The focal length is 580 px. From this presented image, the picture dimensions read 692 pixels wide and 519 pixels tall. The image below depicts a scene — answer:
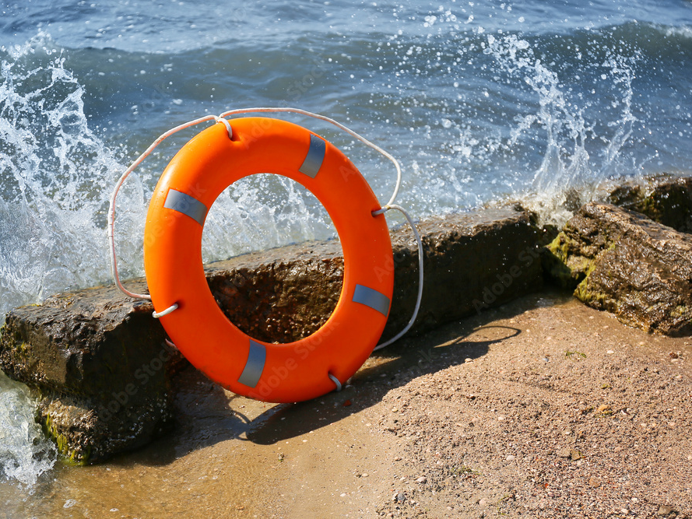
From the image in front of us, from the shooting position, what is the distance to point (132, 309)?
7.52 feet

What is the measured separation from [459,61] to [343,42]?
4.33 feet

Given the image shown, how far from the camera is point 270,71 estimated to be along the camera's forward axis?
599cm

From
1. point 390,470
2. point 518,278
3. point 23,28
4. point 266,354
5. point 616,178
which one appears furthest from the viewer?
point 23,28

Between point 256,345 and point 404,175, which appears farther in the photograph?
point 404,175

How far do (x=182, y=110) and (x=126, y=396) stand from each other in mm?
3605

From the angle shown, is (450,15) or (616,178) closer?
(616,178)

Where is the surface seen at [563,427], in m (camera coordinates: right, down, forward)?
(0.75, 0.58, 2.04)

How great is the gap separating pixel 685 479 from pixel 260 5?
725 centimetres

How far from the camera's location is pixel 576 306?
2995 mm

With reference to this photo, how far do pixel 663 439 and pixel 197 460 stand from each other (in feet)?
5.43

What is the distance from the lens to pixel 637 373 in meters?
2.33

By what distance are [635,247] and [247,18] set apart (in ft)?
18.9

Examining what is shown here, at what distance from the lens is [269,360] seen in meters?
2.30

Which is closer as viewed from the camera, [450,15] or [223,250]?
[223,250]

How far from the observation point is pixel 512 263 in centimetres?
303

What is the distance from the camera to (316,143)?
248cm

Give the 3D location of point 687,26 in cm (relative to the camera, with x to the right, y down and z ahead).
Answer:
(517, -353, 896)

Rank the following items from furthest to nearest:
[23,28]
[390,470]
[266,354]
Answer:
[23,28]
[266,354]
[390,470]

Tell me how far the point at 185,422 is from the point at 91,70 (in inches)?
181

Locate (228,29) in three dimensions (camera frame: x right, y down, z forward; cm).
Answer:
(-138, -269, 679)

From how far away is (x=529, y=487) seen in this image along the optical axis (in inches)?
70.0

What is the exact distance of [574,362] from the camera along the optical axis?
7.92ft
